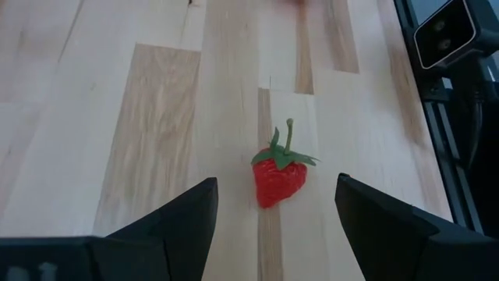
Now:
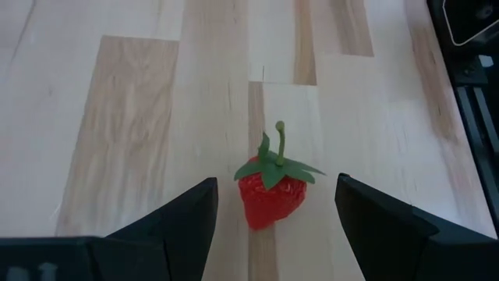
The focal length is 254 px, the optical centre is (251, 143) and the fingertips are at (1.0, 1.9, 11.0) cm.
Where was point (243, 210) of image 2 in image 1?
[254, 191]
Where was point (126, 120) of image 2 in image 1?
[157, 114]
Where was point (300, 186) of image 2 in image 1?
[303, 170]
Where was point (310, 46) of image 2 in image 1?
[309, 62]
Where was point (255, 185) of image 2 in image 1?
[268, 168]
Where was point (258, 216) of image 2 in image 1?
[267, 196]
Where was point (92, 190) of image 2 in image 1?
[128, 171]
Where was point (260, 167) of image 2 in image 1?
[271, 154]
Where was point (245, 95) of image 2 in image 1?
[255, 99]
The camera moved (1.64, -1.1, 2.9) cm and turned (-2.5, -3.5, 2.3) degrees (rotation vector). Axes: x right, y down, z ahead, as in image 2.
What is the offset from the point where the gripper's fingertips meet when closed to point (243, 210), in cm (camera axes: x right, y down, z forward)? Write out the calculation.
Match in image 1: (254, 191)
Lens distortion: small
With the camera's turn undone = (254, 191) rotated by (2.5, 3.5, -2.3) degrees = (271, 179)
Disparity in y = 179 - 210 = -31 px
Pixels from centre = 179 - 143 = 36 px
Depth = (focal length × move down - pixels from centre × move ahead) / disparity = (254 × (-1.1) - 36 × 2.9) / (-31) = (-279.4 - 104.4) / (-31) = -383.8 / (-31) = 12.4 cm
Right of the camera = (x - centre x) × depth / focal length = (243 - 251) × 12.4 / 254 = -0.4 cm
Down from the camera = (y - centre y) × depth / focal length = (210 - 143) × 12.4 / 254 = 3.3 cm
From the fingertips = (right, down, depth) - fingertips = (-0.4, 3.3, 12.4) - (1.0, 1.9, 11.0) = (-1.4, 1.4, 1.4) cm
Is that point where the fingertips would close? maybe
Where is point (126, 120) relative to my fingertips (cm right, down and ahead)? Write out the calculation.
Match in image 1: (157, 114)
Lens distortion: small
With the camera's turn undone = (157, 114) rotated by (2.5, 3.5, -2.3) degrees = (173, 107)
Disparity in x = 173 - 126 = 47 px
Pixels from centre = 173 - 251 = -78 px
Depth = (focal length × move right - pixels from centre × move ahead) / disparity = (254 × 1.64 - (-78) × 2.9) / 47 = (416.56 - (-226.2)) / 47 = 642.76 / 47 = 13.7 cm
Right of the camera = (x - centre x) × depth / focal length = (126 - 251) × 13.7 / 254 = -6.7 cm
Down from the camera = (y - centre y) × depth / focal length = (120 - 143) × 13.7 / 254 = -1.2 cm
From the fingertips = (right, down, depth) - fingertips = (-6.7, -1.2, 13.7) - (1.0, 1.9, 11.0) = (-7.7, -3.1, 2.7) cm
Is that point where the fingertips would close? no
